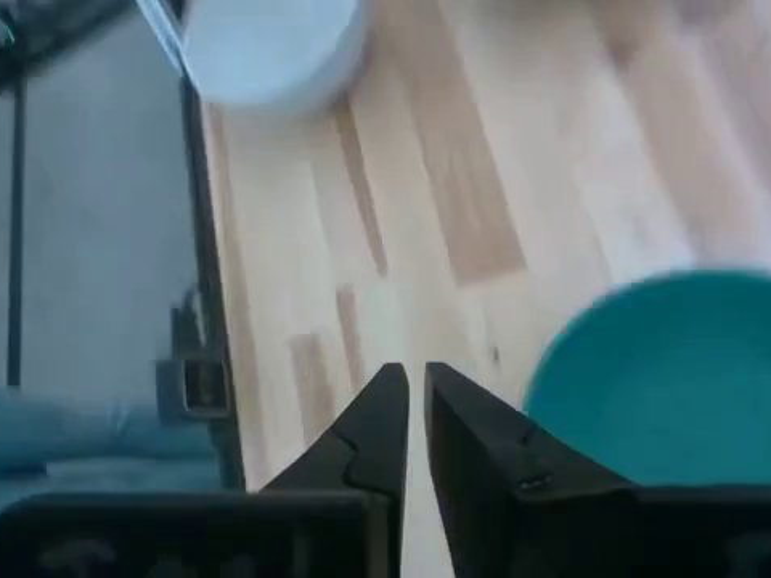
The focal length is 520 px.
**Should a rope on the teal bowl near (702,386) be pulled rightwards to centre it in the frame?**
no

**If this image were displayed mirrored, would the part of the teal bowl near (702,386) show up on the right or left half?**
left

